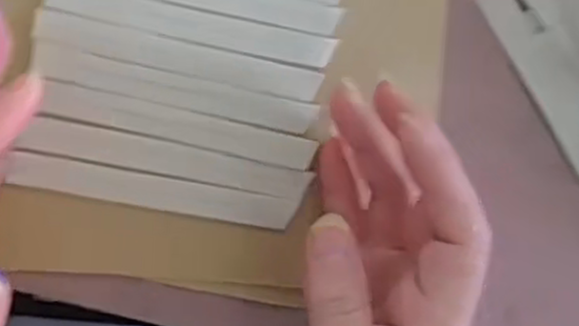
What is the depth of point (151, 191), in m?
0.289
